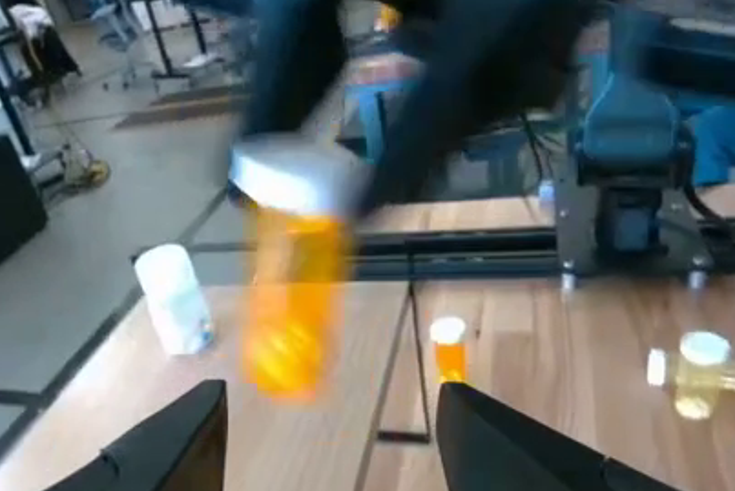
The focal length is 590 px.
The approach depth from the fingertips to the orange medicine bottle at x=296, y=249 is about 0.7 inches.
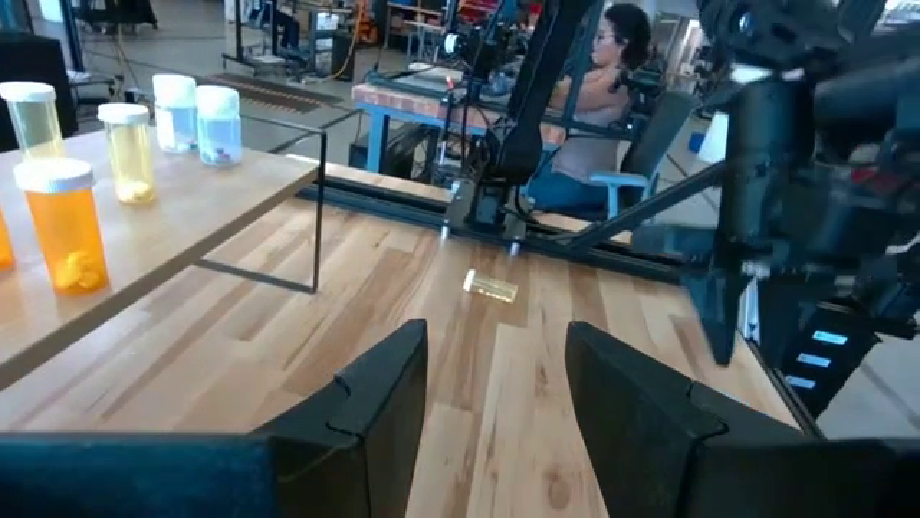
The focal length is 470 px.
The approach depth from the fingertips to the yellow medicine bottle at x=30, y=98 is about 8.9 inches.
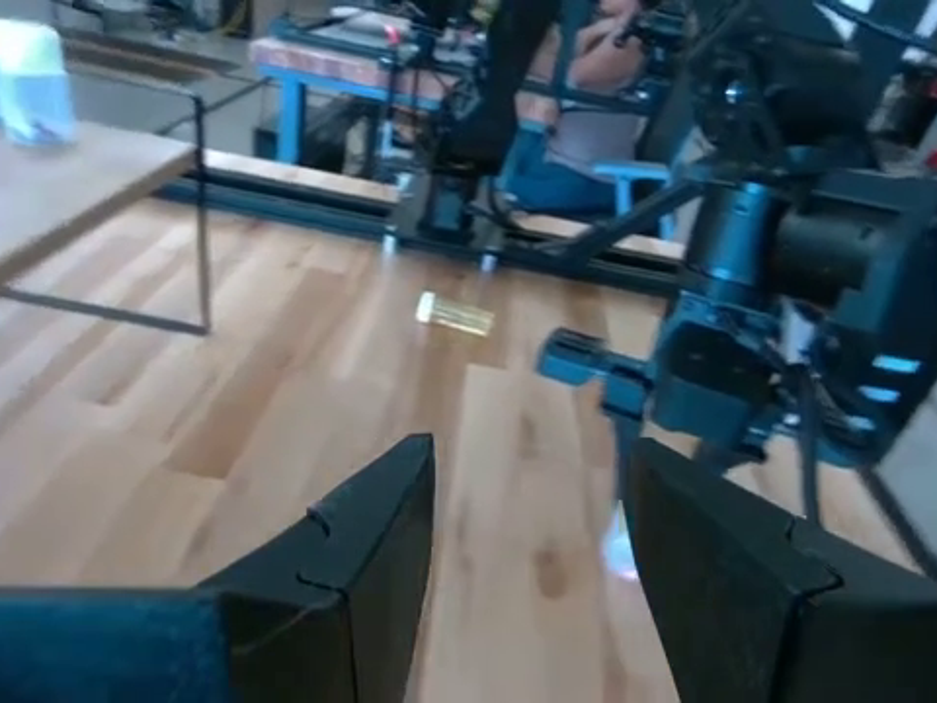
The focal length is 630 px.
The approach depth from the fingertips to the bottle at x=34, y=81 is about 11.6 inches.
